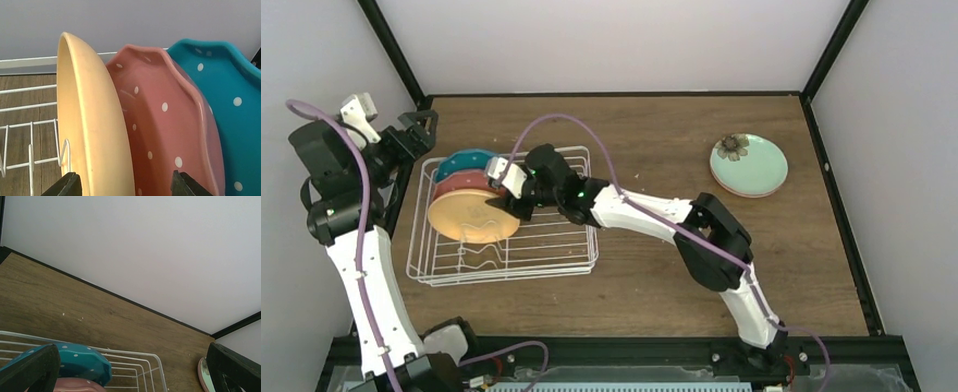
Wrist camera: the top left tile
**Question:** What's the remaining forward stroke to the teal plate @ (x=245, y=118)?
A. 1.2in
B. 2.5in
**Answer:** B. 2.5in

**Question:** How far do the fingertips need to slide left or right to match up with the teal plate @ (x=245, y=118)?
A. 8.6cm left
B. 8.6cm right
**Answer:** B. 8.6cm right

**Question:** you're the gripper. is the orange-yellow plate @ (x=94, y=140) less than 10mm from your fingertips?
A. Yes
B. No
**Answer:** B. No

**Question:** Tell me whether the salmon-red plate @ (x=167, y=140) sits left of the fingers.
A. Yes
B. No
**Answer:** B. No

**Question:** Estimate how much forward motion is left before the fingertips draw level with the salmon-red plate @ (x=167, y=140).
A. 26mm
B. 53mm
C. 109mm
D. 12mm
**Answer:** B. 53mm

